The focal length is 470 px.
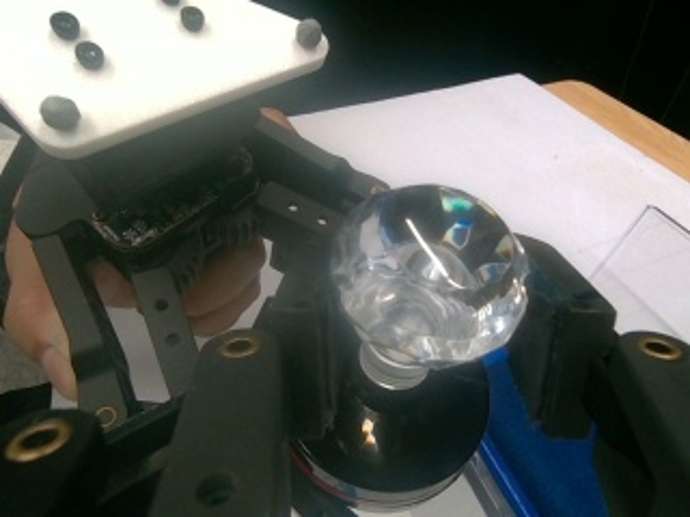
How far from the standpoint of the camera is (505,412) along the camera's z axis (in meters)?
0.226

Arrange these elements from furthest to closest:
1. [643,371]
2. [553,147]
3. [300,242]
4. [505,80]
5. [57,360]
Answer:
[505,80]
[553,147]
[300,242]
[57,360]
[643,371]

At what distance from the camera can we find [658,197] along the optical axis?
1.219ft

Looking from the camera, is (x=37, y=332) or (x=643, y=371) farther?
(x=37, y=332)

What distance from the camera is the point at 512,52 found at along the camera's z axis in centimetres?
119.1

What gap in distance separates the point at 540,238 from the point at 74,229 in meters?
0.301

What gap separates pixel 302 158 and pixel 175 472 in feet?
0.386

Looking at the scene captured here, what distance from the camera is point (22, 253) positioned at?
160 mm

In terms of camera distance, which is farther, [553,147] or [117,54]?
[553,147]

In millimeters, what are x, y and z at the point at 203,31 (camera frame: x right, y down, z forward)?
(-29, -47, 98)

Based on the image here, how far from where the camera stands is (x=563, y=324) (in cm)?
7.3

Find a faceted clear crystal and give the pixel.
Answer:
[428, 276]

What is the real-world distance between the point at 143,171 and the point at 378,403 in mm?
87

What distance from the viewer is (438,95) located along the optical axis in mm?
513

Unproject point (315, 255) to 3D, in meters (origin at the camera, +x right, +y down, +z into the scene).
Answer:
(-0.006, -0.001, 0.095)

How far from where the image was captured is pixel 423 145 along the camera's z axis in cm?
43.7

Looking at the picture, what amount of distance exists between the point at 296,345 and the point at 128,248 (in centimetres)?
7.5

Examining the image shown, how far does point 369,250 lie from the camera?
3.30 inches
